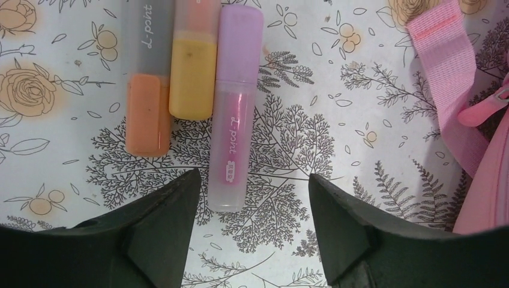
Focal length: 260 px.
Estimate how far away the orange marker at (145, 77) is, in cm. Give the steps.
True span ~ 2.1 cm
Endpoints: (128, 77), (169, 79)
Span in pixels = sqrt((169 - 128)**2 + (79 - 77)**2) = 41 px
Distance from the camera = focal length * true span / span in pixels = 260 * 2.1 / 41 = 13.3 cm
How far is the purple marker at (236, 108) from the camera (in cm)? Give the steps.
True span ~ 2.3 cm
Endpoints: (213, 107), (253, 110)
Span in pixels = sqrt((253 - 213)**2 + (110 - 107)**2) = 40 px
Distance from the camera = focal length * true span / span in pixels = 260 * 2.3 / 40 = 14.9 cm
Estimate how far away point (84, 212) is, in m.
0.157
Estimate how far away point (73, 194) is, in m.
0.154
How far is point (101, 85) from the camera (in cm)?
14.6
